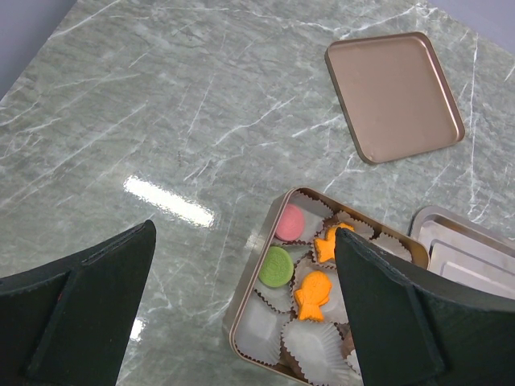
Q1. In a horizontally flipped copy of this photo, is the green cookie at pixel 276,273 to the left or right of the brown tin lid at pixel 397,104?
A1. Right

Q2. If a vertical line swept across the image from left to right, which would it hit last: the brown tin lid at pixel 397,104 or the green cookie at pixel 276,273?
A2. The brown tin lid

